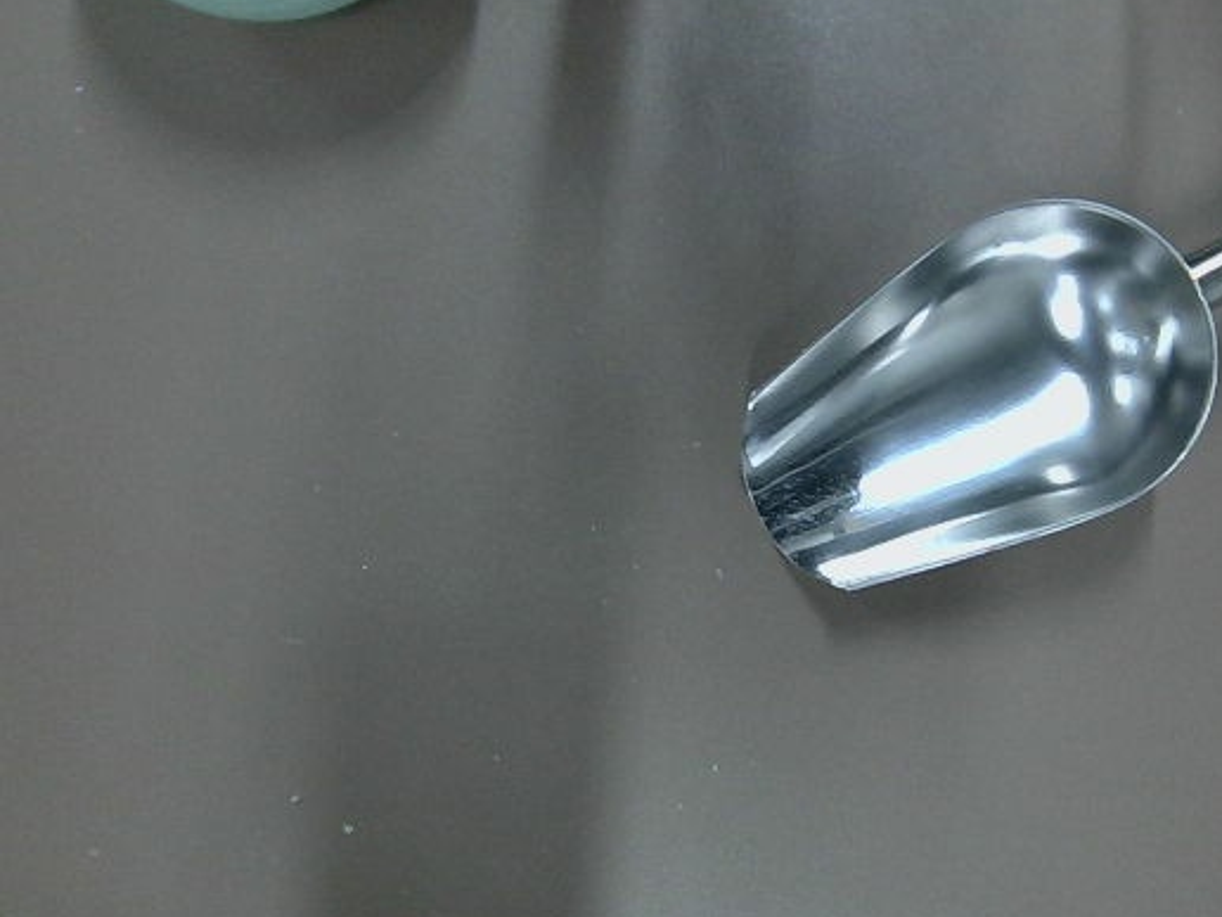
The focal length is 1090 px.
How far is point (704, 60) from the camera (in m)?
0.374
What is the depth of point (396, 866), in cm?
34.6
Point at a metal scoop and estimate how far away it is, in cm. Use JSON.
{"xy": [1024, 380], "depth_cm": 34.1}
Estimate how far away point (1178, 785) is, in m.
0.356
